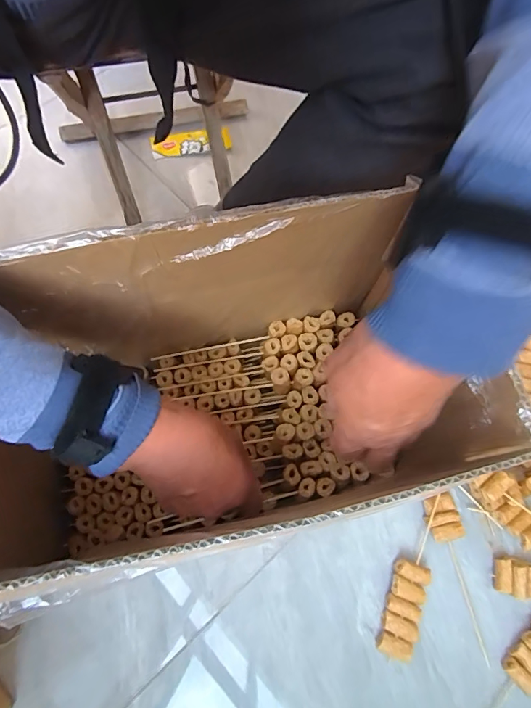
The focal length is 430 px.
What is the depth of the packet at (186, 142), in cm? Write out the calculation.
Edges: (151, 148), (230, 137)
Physical size ≈ 13.5 cm
Apparent size = sqrt((230 - 151)^2 + (148 - 137)^2) = 80 px
Distance from the camera = focal length * physical size / apparent size = 430 * 13.5 / 80 = 72.6 cm
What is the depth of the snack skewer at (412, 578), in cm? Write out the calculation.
Edges: (434, 495), (395, 660)
Physical size ≈ 20.0 cm
Apparent size = sqrt((434 - 395)^2 + (660 - 495)^2) = 170 px
Distance from the camera = focal length * physical size / apparent size = 430 * 20.0 / 170 = 50.6 cm
